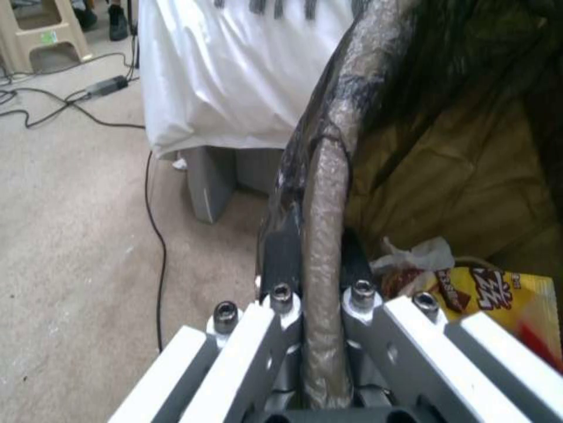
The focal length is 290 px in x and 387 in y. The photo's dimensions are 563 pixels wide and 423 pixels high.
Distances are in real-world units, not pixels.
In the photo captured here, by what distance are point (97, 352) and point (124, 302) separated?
0.283 feet

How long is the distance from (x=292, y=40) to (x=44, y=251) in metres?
0.676

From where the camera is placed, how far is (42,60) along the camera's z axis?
1.418 metres

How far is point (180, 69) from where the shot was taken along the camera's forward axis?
19.64 inches

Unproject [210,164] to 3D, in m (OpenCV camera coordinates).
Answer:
(-0.166, -0.088, 0.667)

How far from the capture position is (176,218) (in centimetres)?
74.6

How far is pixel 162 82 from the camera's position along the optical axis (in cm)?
52.2

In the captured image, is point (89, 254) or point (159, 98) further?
point (89, 254)

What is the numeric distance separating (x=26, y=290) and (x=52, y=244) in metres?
0.108

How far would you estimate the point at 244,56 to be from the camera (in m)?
0.466

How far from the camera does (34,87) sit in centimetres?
125.2

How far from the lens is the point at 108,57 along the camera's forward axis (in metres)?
1.526

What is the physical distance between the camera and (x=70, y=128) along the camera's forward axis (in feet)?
3.397

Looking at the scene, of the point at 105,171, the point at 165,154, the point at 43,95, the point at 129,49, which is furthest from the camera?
the point at 129,49

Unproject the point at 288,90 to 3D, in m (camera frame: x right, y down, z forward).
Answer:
(0.011, -0.152, 0.463)

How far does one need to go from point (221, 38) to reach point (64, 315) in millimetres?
508

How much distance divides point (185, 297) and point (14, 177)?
0.684 meters

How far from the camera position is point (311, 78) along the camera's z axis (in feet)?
1.466

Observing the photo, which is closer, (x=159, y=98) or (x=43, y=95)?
(x=159, y=98)

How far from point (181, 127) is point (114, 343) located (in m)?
0.329

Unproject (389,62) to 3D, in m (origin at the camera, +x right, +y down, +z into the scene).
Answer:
(0.049, -0.053, 0.130)

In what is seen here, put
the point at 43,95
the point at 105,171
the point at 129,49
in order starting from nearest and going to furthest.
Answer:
the point at 105,171 < the point at 43,95 < the point at 129,49
